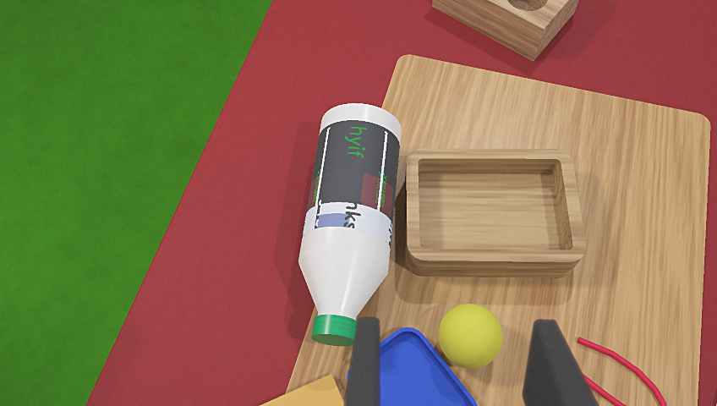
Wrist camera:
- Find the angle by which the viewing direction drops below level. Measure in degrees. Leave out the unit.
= 63
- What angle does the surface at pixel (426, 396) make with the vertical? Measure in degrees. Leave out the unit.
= 90
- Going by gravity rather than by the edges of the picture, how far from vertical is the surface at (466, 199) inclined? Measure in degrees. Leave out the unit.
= 90
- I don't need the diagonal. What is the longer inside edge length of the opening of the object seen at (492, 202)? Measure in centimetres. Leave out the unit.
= 11
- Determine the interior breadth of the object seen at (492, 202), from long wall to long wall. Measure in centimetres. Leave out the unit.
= 7
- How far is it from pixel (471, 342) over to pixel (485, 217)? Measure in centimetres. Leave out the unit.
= 11
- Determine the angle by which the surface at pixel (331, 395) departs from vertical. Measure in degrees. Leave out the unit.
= 90
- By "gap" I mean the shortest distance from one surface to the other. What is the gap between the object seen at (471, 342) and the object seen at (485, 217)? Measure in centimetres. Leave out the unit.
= 3
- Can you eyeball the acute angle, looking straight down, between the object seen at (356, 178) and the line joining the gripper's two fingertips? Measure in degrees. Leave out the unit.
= 85
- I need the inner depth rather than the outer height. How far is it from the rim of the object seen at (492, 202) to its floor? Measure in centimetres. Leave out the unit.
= 2
